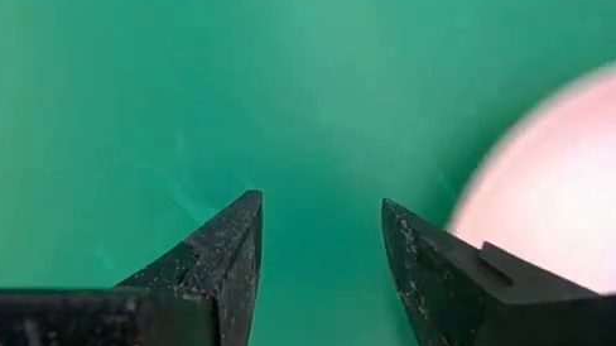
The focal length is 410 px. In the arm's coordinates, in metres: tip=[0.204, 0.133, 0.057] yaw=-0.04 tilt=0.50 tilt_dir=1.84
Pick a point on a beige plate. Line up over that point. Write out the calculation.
Beige plate: pixel (578, 183)
Spot straight below the gripper: (327, 196)
Error right in the picture ≈ 0.094 m
Error up in the picture ≈ 0.006 m
Picture right, in the arm's axes = (cos(yaw), sin(yaw)) = (cos(-0.04), sin(-0.04)) = (0.999, -0.040)
Picture up, in the arm's axes = (-sin(yaw), cos(yaw)) = (0.040, 0.999)
Move = error right × picture right + error up × picture up = 0.094 × (0.999, -0.040) + 0.006 × (0.040, 0.999) = (0.094, 0.002) m
Target = tip + move = (0.204, 0.133) + (0.094, 0.002) = (0.298, 0.135) m
Distance to move = √(0.094² + 0.002²) = 0.094 m
Lined up before the move (within 0.02 m)? 0.094 ≥ 0.02, so no
